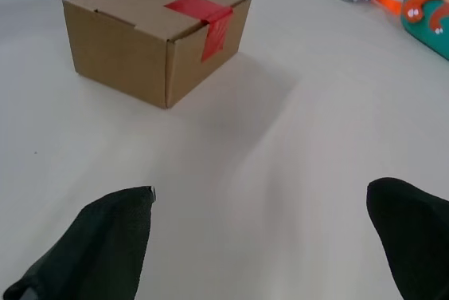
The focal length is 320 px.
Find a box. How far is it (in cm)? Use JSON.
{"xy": [149, 43], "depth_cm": 20.4}
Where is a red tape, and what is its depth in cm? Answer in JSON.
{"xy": [216, 15], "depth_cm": 24.5}
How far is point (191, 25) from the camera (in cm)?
22.0
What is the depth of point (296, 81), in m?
0.326
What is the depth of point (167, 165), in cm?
20.4
